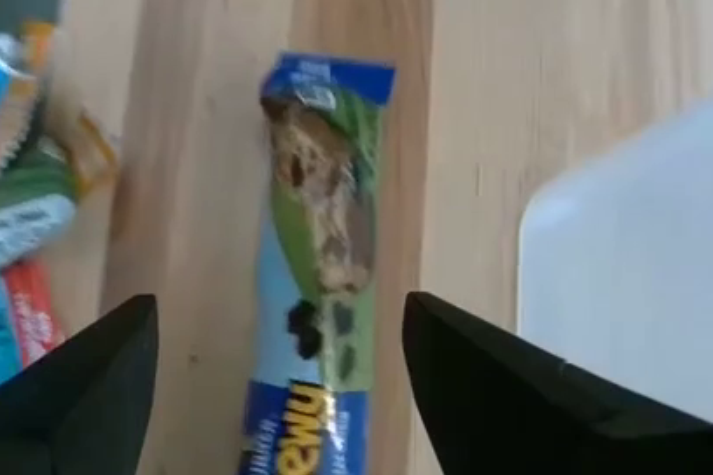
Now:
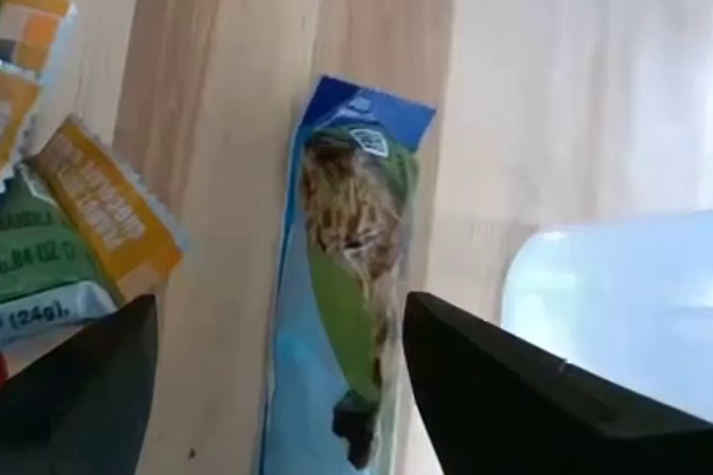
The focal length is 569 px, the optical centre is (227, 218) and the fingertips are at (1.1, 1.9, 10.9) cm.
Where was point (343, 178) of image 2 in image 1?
[285, 126]
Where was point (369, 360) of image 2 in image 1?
[313, 269]
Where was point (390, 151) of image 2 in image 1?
[338, 102]
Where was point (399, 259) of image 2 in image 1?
[343, 187]
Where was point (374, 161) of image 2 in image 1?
[316, 111]
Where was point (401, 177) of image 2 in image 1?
[349, 122]
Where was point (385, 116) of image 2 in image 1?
[342, 76]
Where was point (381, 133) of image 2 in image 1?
[331, 90]
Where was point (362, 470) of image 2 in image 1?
[309, 361]
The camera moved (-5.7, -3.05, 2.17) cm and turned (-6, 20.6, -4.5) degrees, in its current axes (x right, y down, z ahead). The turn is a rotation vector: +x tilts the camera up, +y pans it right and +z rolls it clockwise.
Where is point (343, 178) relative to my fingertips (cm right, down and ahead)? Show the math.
In image 1: (285, 126)
Lens distortion: small
Without the rotation = (285, 126) rotated by (6, -20.6, 4.5) degrees = (86, 56)
Parallax in x = 86 - 343 = -257 px
Pixels from centre = 86 - 227 = -141 px
Depth = (focal length * move right - pixels from centre * move ahead) / parallax = (569 * (-5.7) - (-141) * 2.17) / (-257) = (-3243.3 - (-305.97)) / (-257) = -2937.33 / (-257) = 11.4 cm
Right of the camera = (x - centre x) * depth / focal length = (343 - 227) * 11.4 / 569 = 2.3 cm
Down from the camera = (y - centre y) * depth / focal length = (178 - 218) * 11.4 / 569 = -0.8 cm
From the fingertips = (right, down, depth) - fingertips = (2.3, -0.8, 11.4) - (1.1, 1.9, 10.9) = (1.2, -2.7, 0.5) cm
If I closed now, would that point be between the fingertips? no
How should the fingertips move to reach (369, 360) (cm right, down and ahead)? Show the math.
In image 1: (313, 269)
Lens distortion: small
Without the rotation = (313, 269) rotated by (6, -20.6, 4.5) degrees = (104, 207)
Parallax in x = 104 - 369 = -265 px
Pixels from centre = 104 - 227 = -123 px
Depth = (focal length * move right - pixels from centre * move ahead) / parallax = (569 * (-5.7) - (-123) * 2.17) / (-265) = (-3243.3 - (-266.91)) / (-265) = -2976.39 / (-265) = 11.2 cm
Right of the camera = (x - centre x) * depth / focal length = (369 - 227) * 11.2 / 569 = 2.8 cm
Down from the camera = (y - centre y) * depth / focal length = (360 - 218) * 11.2 / 569 = 2.8 cm
From the fingertips = (right, down, depth) - fingertips = (2.8, 2.8, 11.2) - (1.1, 1.9, 10.9) = (1.7, 0.9, 0.3) cm
If I closed now, would that point be between the fingertips? yes
